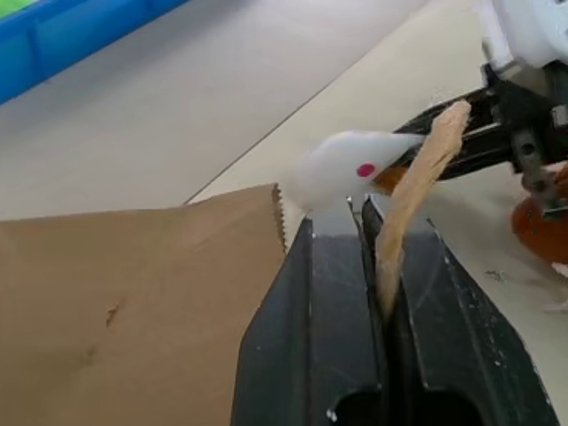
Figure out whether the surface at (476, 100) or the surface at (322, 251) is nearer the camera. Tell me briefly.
The closer one is the surface at (322, 251).

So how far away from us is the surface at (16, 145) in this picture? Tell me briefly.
Roughly 392 millimetres from the viewpoint.

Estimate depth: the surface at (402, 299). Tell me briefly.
The depth is 68 millimetres.

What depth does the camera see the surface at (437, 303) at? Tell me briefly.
Approximately 67 millimetres.

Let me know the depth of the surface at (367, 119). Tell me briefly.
Maybe 416 millimetres.

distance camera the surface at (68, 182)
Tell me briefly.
Depth: 365 millimetres.

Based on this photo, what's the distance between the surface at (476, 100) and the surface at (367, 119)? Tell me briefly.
Looks like 126 millimetres.

